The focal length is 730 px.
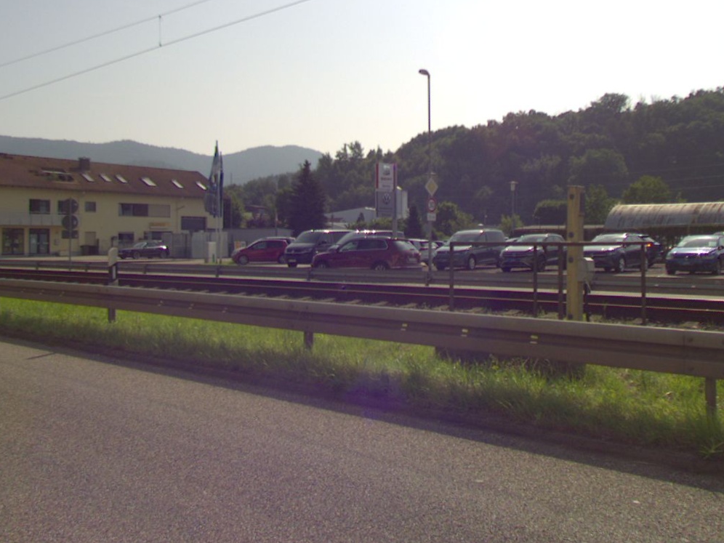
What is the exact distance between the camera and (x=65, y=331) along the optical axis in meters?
10.2

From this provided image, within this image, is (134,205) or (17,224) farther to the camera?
(134,205)

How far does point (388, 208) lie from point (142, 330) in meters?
25.7

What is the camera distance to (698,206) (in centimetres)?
7067

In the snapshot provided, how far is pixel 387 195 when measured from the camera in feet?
113

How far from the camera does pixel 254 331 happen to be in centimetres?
994

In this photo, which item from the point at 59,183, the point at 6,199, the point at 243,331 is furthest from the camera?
the point at 59,183

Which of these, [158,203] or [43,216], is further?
[158,203]

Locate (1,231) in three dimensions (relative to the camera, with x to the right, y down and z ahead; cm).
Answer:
(-3249, -354, 6504)

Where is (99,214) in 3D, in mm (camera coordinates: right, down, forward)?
(-26580, -5667, 73130)

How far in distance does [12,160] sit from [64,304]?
2670 inches

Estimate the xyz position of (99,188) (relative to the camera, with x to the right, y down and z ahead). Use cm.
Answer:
(-2686, -827, 7350)

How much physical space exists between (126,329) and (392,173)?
26.1 meters

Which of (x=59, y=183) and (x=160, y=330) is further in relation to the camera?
(x=59, y=183)

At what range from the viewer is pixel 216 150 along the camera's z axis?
41.0 metres

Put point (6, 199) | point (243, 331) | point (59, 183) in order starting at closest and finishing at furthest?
point (243, 331) → point (6, 199) → point (59, 183)

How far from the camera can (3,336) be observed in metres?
11.0

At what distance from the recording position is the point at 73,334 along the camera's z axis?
9.86 m

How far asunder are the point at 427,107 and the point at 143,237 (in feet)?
182

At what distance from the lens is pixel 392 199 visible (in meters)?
34.7

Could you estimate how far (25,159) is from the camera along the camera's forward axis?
71846 mm

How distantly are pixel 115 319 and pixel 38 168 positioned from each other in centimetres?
6731

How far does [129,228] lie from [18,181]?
12350 millimetres
